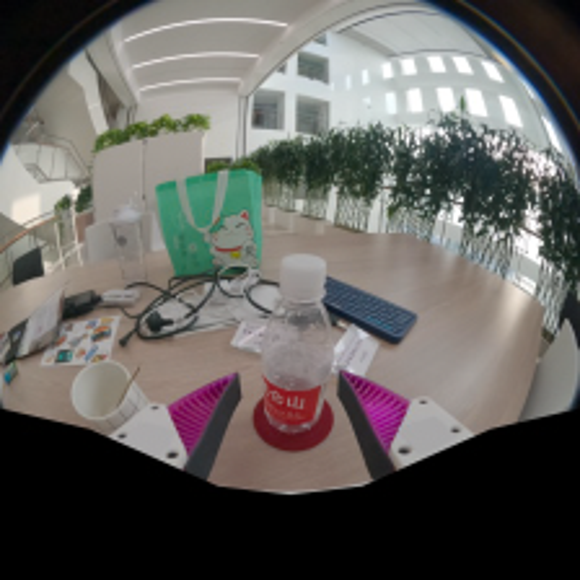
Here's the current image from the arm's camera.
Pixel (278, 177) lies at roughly 148.9 in from the camera.
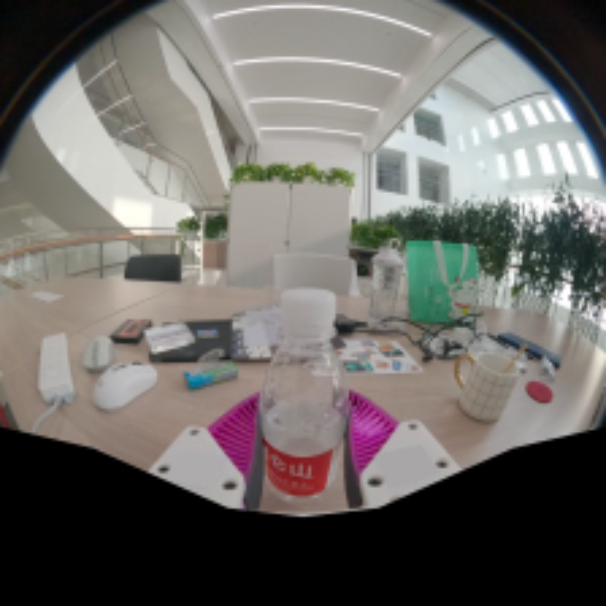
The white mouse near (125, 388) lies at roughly 8.9 in from the camera.
